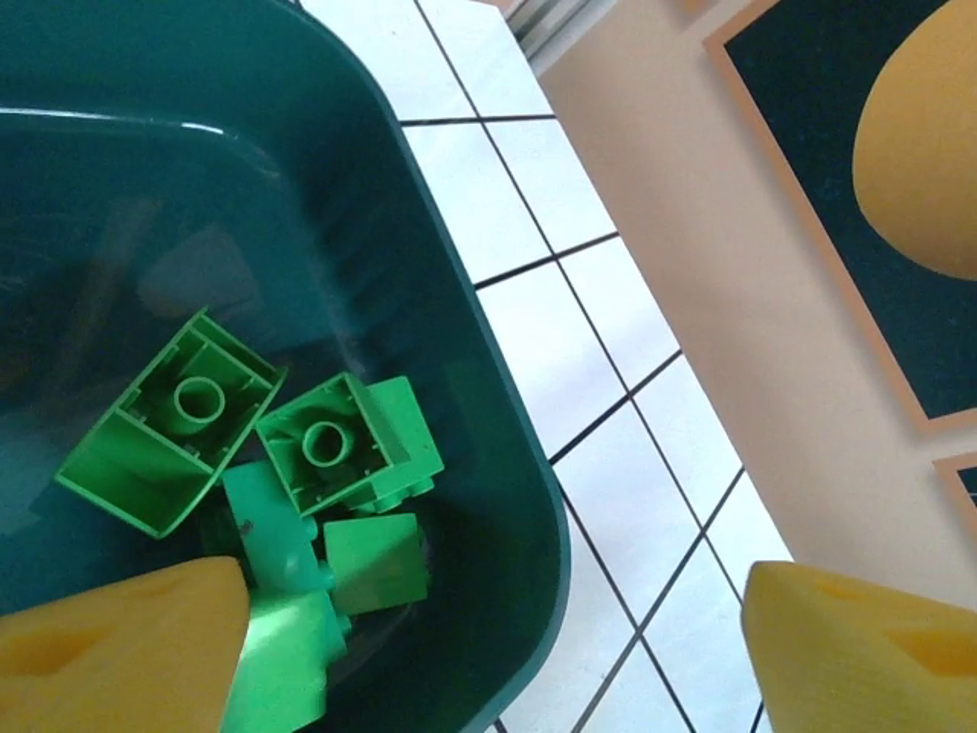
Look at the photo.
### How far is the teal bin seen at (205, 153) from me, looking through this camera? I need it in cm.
23.6 cm

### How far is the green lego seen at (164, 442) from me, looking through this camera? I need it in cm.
15.2 cm

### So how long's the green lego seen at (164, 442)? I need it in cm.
5.7 cm

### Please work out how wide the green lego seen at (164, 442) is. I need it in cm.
3.1 cm

